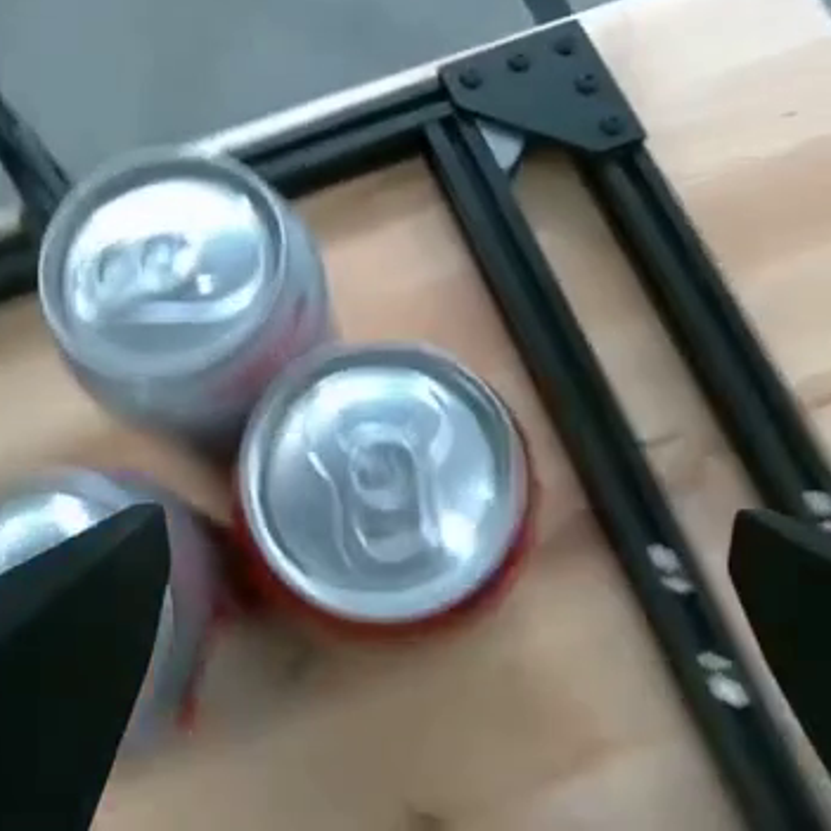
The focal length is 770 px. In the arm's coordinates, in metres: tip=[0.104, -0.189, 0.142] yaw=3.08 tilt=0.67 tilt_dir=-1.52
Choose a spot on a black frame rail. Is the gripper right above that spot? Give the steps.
Black frame rail: pixel (619, 429)
Spot straight below the gripper: (469, 563)
Error right in the picture: about 0.052 m
Error up in the picture: about 0.054 m
Picture right, in the arm's axes = (cos(yaw), sin(yaw)) = (cos(3.08), sin(3.08)) = (-0.998, 0.062)
Picture up, in the arm's axes = (-sin(yaw), cos(yaw)) = (-0.062, -0.998)
Move = error right * picture right + error up * picture up = 0.052 * (-0.998, 0.062) + 0.054 * (-0.062, -0.998) = (-0.055, -0.051) m
Target = tip + move = (0.104, -0.189) + (-0.055, -0.051) = (0.049, -0.240) m
Length of the move = sqrt((-0.055)^2 + (-0.051)^2) = 0.075 m
Lined up (within 0.02 m)? 0.075 >= 0.02, so no
